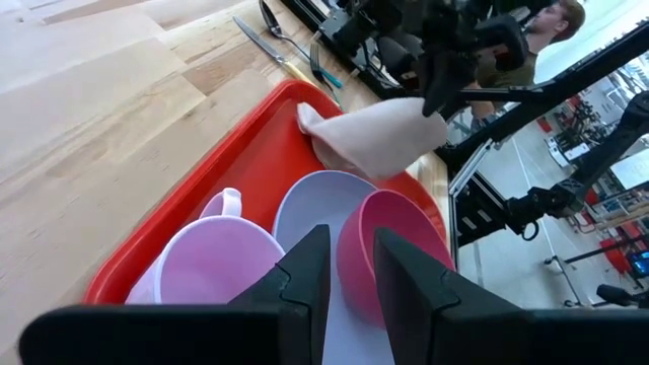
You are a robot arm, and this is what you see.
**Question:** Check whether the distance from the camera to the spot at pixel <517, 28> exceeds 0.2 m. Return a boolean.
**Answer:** true

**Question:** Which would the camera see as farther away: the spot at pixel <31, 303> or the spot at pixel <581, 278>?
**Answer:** spot at pixel <581, 278>

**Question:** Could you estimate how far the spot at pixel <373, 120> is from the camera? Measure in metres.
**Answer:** 0.436

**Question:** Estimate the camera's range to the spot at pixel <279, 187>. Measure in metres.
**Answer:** 0.383

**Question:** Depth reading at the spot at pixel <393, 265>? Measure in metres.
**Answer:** 0.085

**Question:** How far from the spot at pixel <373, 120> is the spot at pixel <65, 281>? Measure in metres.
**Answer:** 0.356

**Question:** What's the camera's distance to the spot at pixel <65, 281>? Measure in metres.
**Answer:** 0.213

